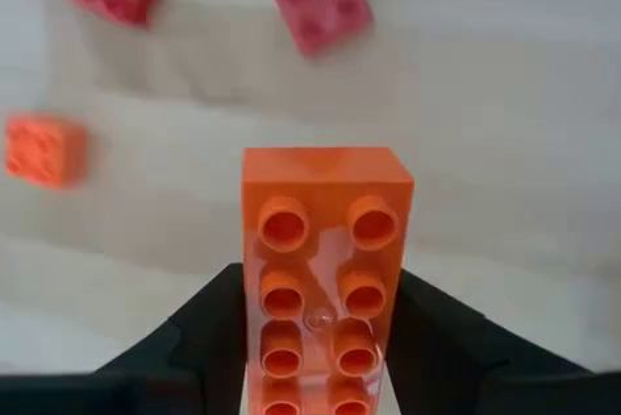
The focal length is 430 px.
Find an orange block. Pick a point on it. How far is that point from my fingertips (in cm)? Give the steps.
Where the fingertips would meet: pixel (311, 286), depth ≈ 10.9 cm
Orange block: pixel (326, 195), depth ≈ 7.8 cm
Ahead = object depth − fingertip depth = 7.8 − 10.9 = -3.1 cm
Right of the fingertips ≈ 0.0 cm
Down from the fingertips ≈ -2.2 cm
Total distance = √(ahead² + right² + down²) = √((-3.1)² + 0.0² + (-2.2)²) = 3.8 cm
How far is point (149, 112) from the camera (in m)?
0.217
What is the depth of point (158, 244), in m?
0.237
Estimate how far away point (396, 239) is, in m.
0.081
